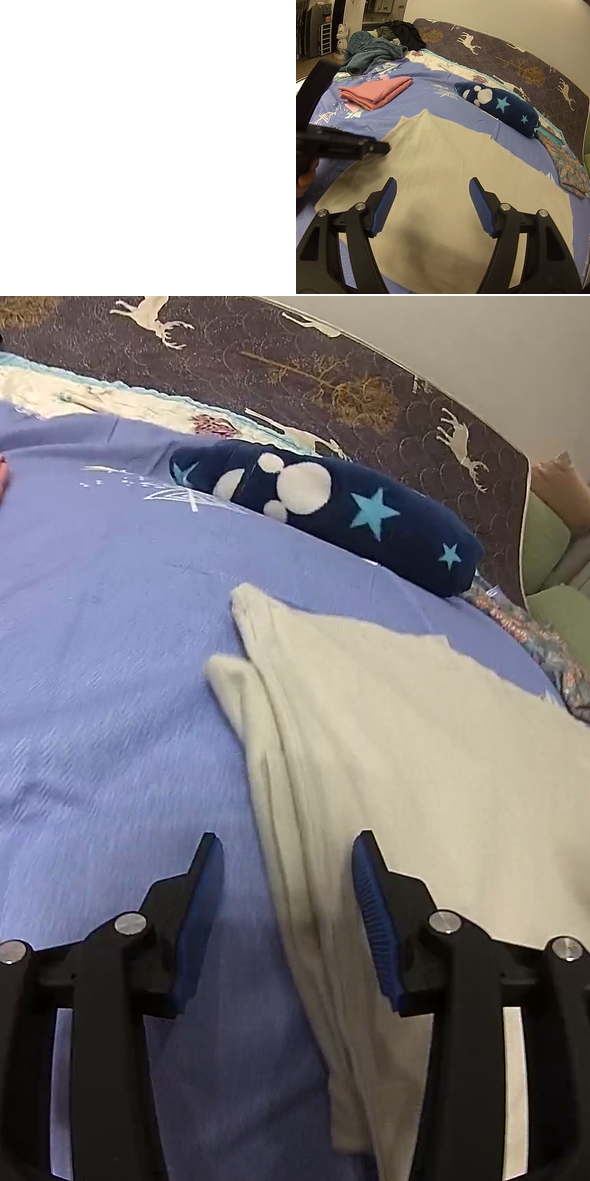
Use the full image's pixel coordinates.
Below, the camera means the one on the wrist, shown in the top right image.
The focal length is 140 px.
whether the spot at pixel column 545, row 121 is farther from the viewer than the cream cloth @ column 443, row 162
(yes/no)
yes
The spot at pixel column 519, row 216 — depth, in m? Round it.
about 0.07 m
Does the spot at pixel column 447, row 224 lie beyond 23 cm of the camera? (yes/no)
no
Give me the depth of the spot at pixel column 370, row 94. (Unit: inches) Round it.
about 15 in
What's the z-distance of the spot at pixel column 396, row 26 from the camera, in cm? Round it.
about 81 cm
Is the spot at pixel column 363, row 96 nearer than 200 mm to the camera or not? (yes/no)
no
